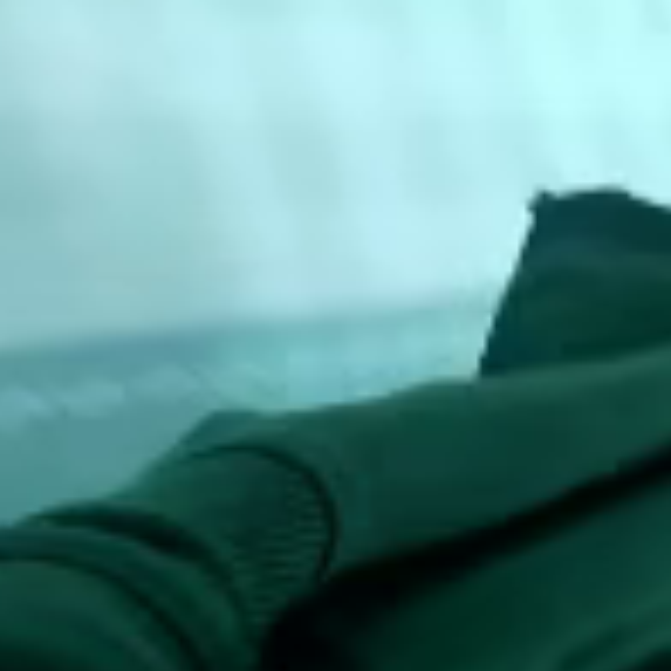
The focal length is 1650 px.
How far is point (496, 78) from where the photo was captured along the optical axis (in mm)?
774

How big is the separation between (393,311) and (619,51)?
0.849 ft

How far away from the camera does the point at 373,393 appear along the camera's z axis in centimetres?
64.5

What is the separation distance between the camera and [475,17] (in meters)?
0.78

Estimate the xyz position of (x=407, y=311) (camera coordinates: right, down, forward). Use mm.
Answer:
(29, -10, 680)

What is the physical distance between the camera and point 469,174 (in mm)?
739

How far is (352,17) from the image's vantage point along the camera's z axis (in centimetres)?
71.1

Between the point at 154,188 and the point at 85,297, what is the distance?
0.196 feet

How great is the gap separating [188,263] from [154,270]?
0.02 metres

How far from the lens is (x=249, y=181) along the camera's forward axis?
63.5 centimetres

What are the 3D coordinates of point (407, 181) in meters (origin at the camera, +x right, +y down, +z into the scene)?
(0.030, -0.065, 0.705)

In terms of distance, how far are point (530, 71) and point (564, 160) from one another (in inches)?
1.79

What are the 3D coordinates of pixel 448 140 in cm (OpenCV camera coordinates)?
(5.0, -8.6, 73.5)

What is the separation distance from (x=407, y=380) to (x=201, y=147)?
0.13 m

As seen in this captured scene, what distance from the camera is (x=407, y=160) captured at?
0.71 m

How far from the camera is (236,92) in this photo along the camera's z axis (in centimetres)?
64.5

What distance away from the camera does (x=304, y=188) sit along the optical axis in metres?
0.66
